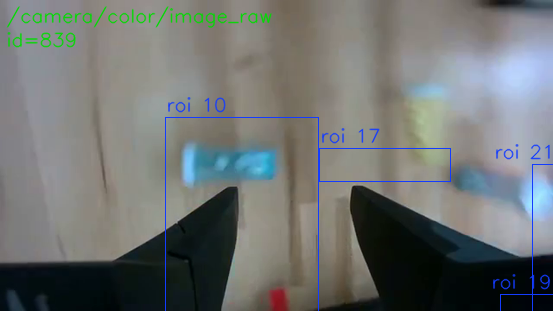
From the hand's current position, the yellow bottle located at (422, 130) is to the right.
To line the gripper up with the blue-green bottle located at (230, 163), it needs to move 44 millimetres to the left.
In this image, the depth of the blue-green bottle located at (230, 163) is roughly 208 millimetres.
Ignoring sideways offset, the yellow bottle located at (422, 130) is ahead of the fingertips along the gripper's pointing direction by 134 millimetres.
